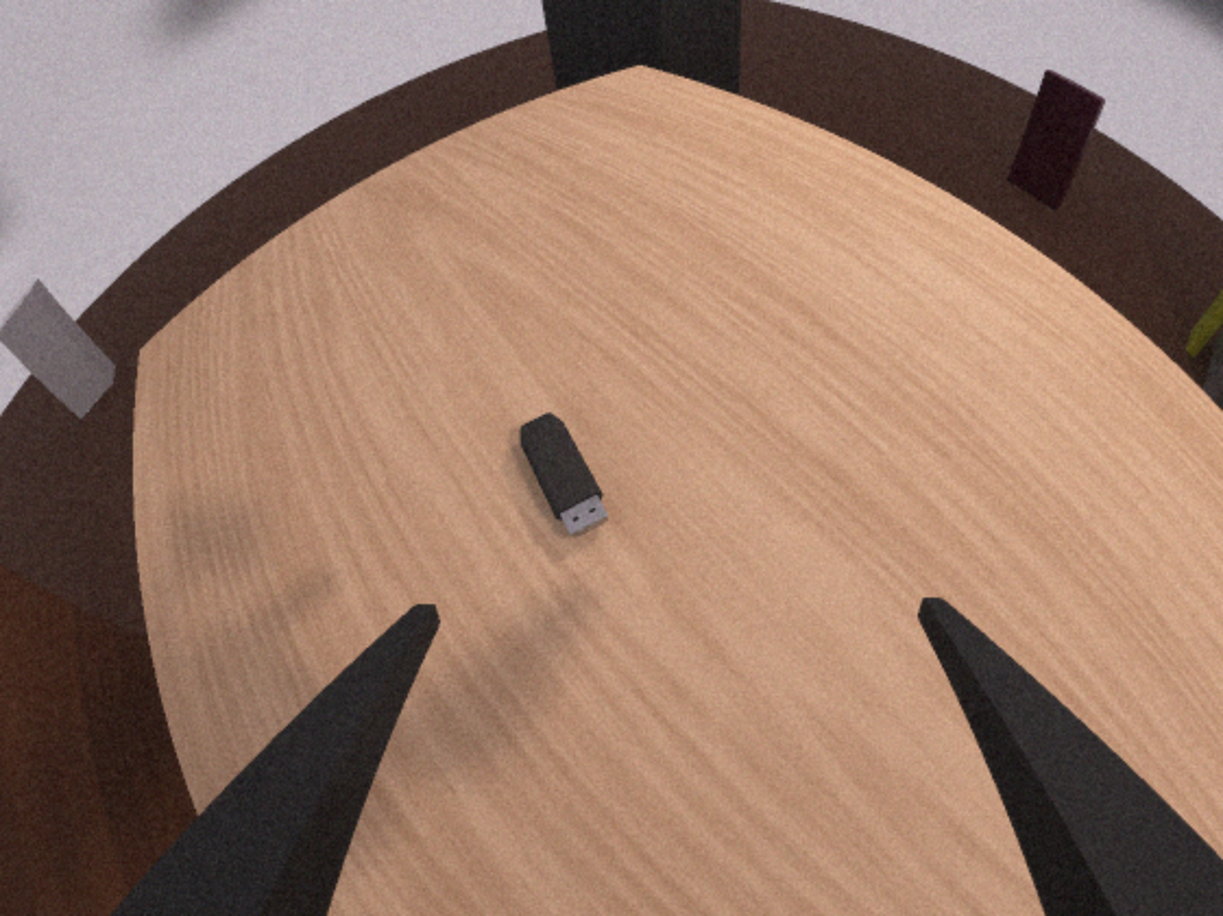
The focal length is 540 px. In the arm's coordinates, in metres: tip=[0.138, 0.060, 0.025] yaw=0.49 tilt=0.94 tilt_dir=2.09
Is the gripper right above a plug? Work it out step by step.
Plug: at (563, 474)
Spot straight below the gripper: (688, 678)
Gap right in the image ~ -0.041 m
Gap up in the image ~ 0.067 m
Image right, in the arm's axes = (cos(yaw), sin(yaw)) = (cos(0.49), sin(0.49)) = (0.882, 0.471)
Image up, in the arm's axes = (-sin(yaw), cos(yaw)) = (-0.471, 0.882)
Move = gap right * image right + gap up * image up = -0.041 * (0.882, 0.471) + 0.067 * (-0.471, 0.882) = (-0.068, 0.040) m
New position = tip + move = (0.138, 0.060) + (-0.068, 0.040) = (0.070, 0.100) m
Length of the move = sqrt((-0.068)**2 + 0.040**2) = 0.079 m
Lined up (within 0.02 m)? 0.079 >= 0.02, so no
